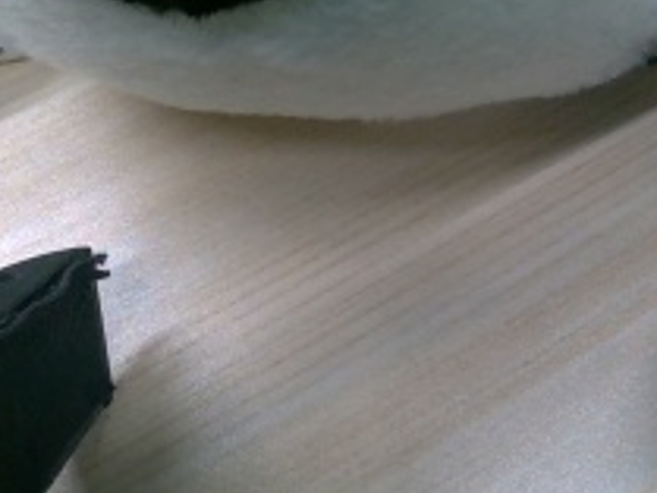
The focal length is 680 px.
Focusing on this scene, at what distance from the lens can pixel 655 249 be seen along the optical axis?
104mm

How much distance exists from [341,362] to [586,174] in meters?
0.05

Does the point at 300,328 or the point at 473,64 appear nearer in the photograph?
the point at 473,64

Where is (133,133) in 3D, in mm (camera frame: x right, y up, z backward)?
(-33, 19, -119)

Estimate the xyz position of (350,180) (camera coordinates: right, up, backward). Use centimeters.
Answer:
(0.4, 1.1, -11.2)

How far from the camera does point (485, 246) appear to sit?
10.6 centimetres

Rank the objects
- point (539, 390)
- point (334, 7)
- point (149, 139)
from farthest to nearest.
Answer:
point (149, 139)
point (539, 390)
point (334, 7)

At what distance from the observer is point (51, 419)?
0.08 meters

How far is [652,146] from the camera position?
11.2 centimetres

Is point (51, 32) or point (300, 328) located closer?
point (51, 32)

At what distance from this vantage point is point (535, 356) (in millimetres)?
98

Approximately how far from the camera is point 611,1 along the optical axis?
0.207 feet

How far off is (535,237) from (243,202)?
0.155ft

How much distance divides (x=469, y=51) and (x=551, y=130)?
0.05 metres

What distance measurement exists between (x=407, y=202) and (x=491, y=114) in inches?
0.90

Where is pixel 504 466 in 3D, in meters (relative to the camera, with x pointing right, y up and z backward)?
(0.024, -0.030, -0.092)

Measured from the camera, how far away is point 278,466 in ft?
0.31

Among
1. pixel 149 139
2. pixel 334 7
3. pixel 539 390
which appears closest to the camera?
pixel 334 7

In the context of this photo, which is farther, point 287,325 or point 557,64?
point 287,325

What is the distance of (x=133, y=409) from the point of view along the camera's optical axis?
0.325 feet

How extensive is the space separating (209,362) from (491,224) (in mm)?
48

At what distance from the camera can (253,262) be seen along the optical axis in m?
0.11

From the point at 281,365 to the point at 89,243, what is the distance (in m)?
0.04
